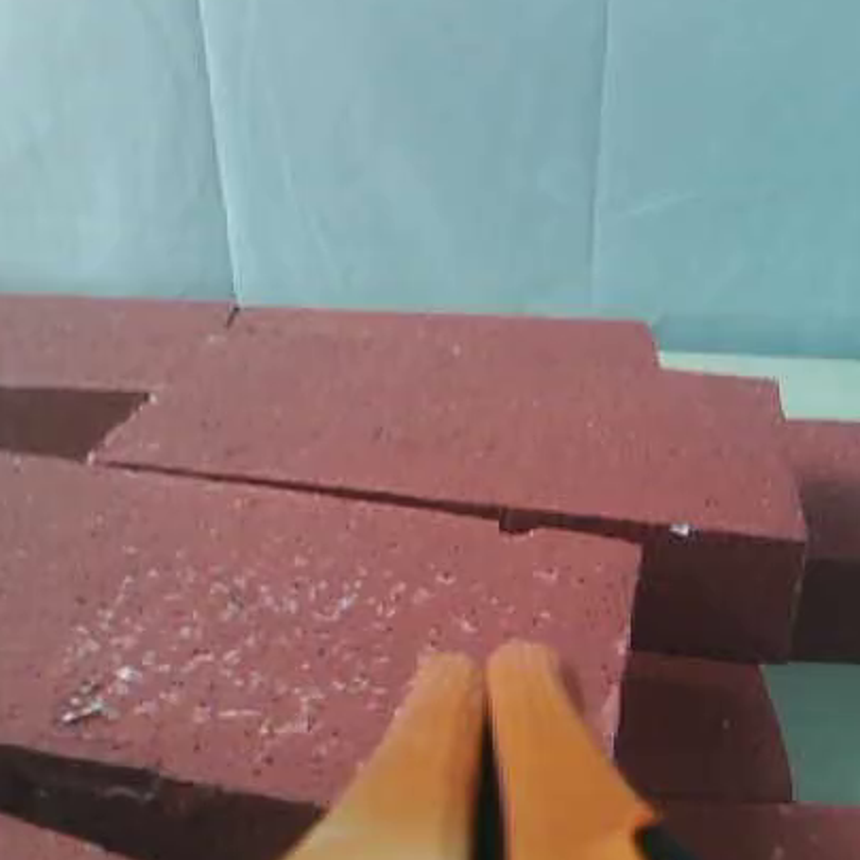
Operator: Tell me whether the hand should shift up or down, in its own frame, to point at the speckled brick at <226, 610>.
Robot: Down.
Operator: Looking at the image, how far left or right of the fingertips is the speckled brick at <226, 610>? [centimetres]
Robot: 7 cm to the left.
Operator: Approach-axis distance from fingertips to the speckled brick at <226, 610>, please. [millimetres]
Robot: 150 mm.
